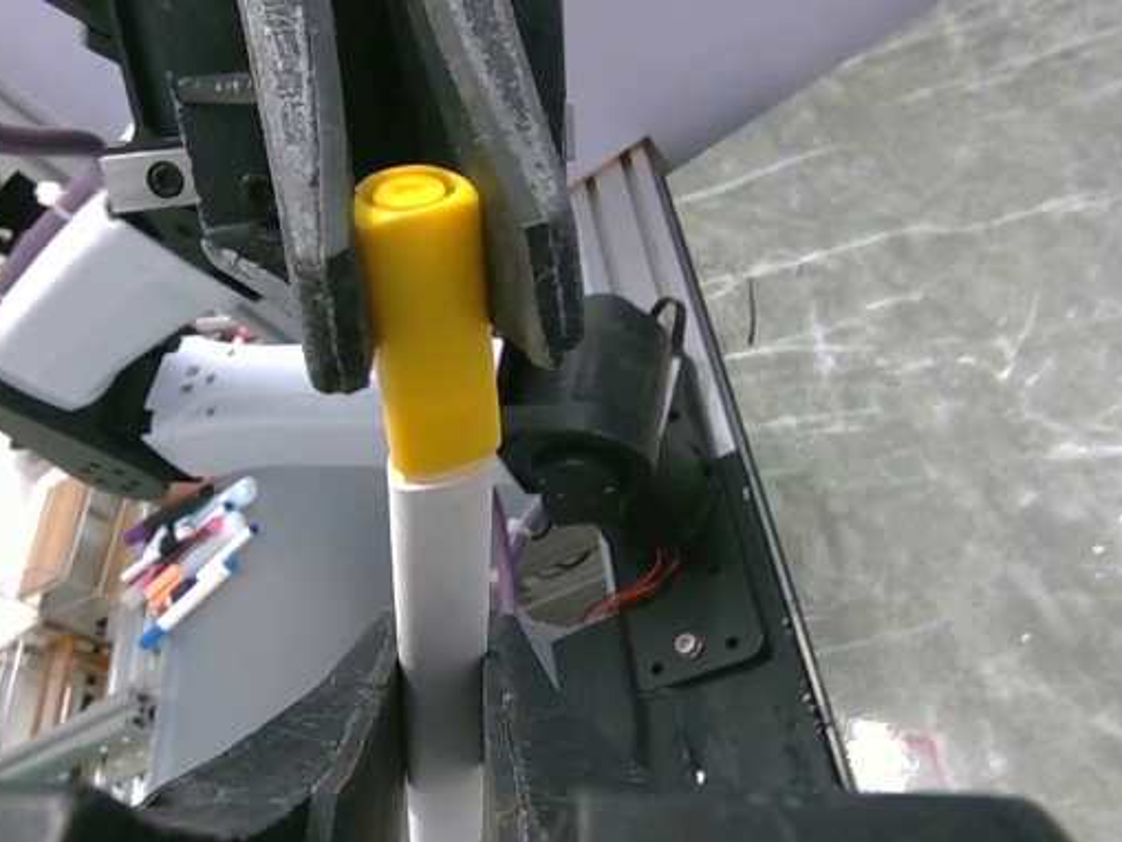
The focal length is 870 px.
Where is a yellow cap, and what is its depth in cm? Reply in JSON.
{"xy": [413, 210], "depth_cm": 7.5}
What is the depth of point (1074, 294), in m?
0.386
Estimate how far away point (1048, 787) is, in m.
0.317
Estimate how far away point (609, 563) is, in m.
0.471
